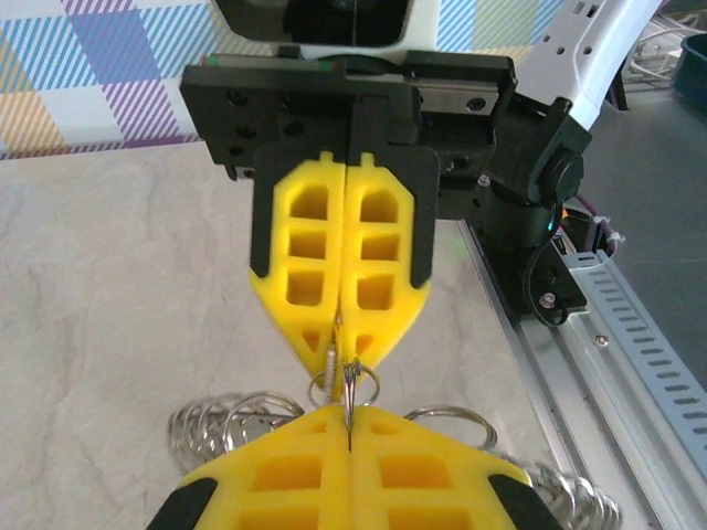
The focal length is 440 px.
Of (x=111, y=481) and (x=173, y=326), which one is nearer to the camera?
(x=111, y=481)

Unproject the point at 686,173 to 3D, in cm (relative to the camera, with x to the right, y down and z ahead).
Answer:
(39.8, -10.9, 50.3)

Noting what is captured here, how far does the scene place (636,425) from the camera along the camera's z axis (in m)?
0.31

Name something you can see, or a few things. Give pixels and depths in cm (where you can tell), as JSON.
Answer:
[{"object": "keyring", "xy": [349, 384]}, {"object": "aluminium rail", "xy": [629, 331], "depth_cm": 36.2}]

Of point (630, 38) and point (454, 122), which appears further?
point (630, 38)

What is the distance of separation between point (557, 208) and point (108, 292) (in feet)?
1.40

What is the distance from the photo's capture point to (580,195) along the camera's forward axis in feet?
1.58

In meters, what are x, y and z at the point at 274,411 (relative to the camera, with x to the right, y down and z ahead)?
(-0.055, 0.110, 0.329)

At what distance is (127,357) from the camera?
37.1cm

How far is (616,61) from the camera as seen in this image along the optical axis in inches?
12.26

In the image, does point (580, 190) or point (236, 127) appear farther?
point (580, 190)

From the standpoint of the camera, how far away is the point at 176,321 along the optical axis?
39.6 cm

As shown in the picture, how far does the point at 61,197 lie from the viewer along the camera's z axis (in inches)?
21.48

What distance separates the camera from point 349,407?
0.09 metres

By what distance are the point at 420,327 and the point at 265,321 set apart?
0.14 m

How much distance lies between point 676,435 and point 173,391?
1.222 ft

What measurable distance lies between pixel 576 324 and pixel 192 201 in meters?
0.43

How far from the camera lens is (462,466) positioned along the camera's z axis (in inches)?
2.59
